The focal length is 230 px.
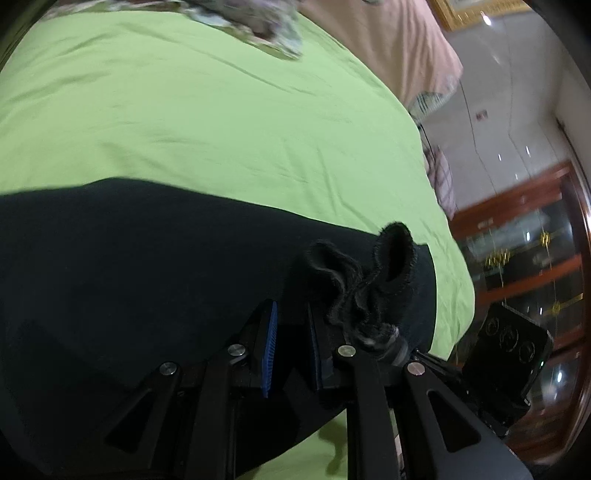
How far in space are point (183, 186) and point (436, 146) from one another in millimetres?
1676

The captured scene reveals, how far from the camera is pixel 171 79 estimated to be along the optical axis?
119 millimetres

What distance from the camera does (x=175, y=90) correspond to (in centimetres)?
12.1

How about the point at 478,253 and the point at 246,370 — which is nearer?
the point at 246,370

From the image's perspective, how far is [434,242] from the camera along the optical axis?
380 millimetres

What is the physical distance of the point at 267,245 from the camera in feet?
0.414

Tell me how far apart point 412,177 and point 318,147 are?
0.295 metres

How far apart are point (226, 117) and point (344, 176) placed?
133 mm

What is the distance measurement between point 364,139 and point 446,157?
1545 millimetres

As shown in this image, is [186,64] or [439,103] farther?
[439,103]

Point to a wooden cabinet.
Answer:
(535, 240)

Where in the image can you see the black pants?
[156,281]

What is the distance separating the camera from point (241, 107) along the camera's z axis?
0.539 feet

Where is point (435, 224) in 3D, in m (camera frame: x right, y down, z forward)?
(0.320, -0.054, 0.434)

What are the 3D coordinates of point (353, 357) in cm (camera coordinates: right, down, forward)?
(2.2, 3.8, 7.1)

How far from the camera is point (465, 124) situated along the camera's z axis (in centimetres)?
101.0

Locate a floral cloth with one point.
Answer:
(259,22)

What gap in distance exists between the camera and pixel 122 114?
91 millimetres

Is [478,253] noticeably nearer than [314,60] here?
No

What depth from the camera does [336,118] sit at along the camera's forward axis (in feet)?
0.855

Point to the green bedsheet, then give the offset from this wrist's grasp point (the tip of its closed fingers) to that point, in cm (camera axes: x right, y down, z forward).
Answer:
[221,110], offset (-5.3, -14.2, 1.8)
